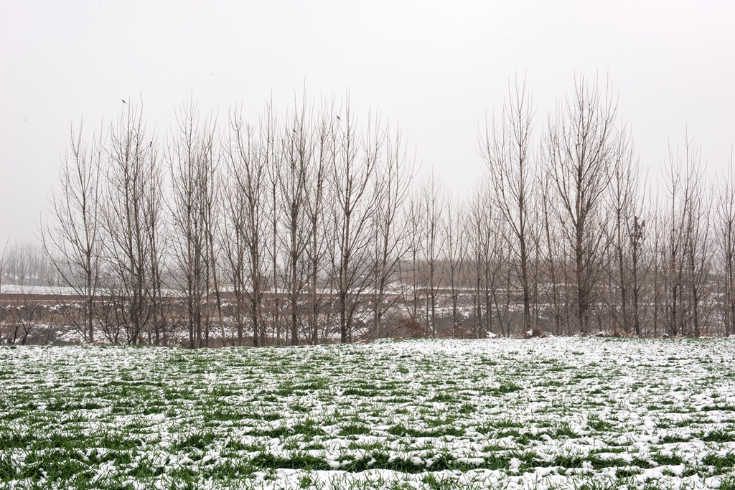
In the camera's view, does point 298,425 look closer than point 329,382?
Yes

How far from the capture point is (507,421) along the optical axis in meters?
4.59

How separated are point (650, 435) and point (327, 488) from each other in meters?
3.32

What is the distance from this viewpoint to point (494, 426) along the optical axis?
4398 mm

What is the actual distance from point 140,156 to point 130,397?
1545cm

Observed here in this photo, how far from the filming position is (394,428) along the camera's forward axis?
4273 mm

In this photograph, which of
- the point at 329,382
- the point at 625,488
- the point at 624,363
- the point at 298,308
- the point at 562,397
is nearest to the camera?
the point at 625,488

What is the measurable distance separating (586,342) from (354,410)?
36.6 ft

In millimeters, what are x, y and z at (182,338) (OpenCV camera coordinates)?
(-10440, 5311, 23281)

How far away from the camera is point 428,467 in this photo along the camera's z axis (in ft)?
10.5

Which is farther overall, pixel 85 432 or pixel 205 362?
pixel 205 362

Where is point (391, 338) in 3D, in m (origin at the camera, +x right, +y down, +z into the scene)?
(0.92, 3.61, 15.84)

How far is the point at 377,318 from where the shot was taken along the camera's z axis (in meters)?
17.8

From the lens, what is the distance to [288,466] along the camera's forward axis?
10.6 ft

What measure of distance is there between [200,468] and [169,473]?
0.21 metres

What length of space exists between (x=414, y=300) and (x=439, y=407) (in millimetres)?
17691

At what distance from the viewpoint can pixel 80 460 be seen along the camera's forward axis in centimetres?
327

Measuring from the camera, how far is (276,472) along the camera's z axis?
3064mm

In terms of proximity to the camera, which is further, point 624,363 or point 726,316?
point 726,316

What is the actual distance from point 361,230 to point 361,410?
11476 millimetres

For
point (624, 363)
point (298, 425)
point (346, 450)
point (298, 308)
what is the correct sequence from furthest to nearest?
point (298, 308), point (624, 363), point (298, 425), point (346, 450)

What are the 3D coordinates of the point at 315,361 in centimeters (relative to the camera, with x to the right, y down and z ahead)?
(-128, 285, 1010)

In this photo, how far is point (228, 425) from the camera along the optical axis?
175 inches
